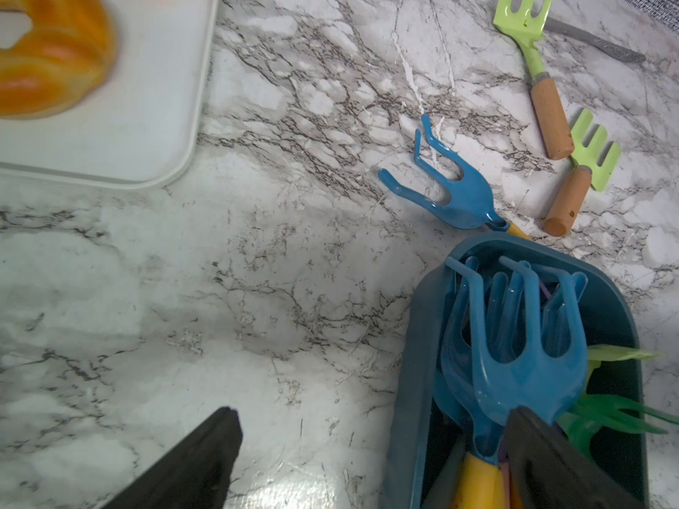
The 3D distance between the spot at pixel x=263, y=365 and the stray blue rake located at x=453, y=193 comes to 7.5 inches.
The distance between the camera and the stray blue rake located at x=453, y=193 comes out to 9.2 inches.
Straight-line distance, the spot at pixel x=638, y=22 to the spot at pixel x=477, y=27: 12.0 inches.
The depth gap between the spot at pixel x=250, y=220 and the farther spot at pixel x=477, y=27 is 3.6 inches.
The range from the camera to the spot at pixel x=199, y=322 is 7.3 inches.
